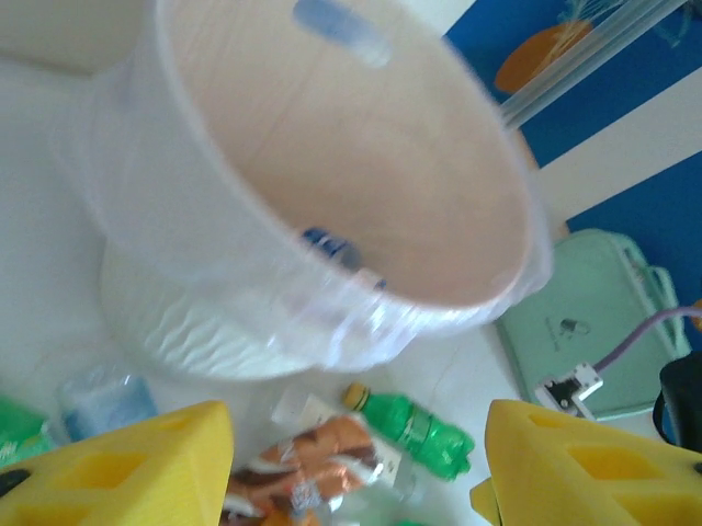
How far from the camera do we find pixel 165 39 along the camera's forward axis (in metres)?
0.17

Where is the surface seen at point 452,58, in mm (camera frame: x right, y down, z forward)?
(80, -162, 340)

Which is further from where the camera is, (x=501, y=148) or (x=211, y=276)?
(x=501, y=148)

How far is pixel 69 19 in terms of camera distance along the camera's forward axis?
1.446 feet

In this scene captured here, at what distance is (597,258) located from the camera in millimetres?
603

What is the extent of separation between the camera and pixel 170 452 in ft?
0.23

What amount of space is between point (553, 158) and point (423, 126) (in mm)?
521

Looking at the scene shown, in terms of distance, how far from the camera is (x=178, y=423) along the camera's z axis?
0.265 ft

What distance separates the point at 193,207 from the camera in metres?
0.18

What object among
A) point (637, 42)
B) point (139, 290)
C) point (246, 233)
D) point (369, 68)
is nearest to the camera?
point (246, 233)

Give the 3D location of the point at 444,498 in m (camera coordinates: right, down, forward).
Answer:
(0.114, 0.290, 0.526)

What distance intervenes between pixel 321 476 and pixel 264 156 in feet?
0.97

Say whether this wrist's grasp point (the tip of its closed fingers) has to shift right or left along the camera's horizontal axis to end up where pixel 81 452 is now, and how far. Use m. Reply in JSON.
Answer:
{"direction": "left", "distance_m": 0.046}

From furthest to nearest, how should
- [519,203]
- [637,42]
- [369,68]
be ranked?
[637,42], [369,68], [519,203]

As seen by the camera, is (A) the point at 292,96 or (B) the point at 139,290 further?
(A) the point at 292,96

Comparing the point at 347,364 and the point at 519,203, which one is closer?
the point at 347,364

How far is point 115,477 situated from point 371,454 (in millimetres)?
310

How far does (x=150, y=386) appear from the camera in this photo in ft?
1.26

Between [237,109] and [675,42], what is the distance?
67.8cm

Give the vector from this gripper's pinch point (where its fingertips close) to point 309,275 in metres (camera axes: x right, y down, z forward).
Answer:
(-0.019, -0.029, 0.085)

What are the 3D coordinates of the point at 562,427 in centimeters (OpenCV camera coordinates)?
(3.7, 2.9, 7.6)

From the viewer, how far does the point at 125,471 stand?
0.07 meters

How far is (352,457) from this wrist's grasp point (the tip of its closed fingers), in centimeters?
28.4

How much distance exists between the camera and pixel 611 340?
59.0 centimetres

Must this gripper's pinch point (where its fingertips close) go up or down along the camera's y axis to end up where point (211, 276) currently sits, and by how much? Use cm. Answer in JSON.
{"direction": "up", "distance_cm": 2.8}

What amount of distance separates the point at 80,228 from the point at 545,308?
623 mm

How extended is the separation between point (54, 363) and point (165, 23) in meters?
0.30
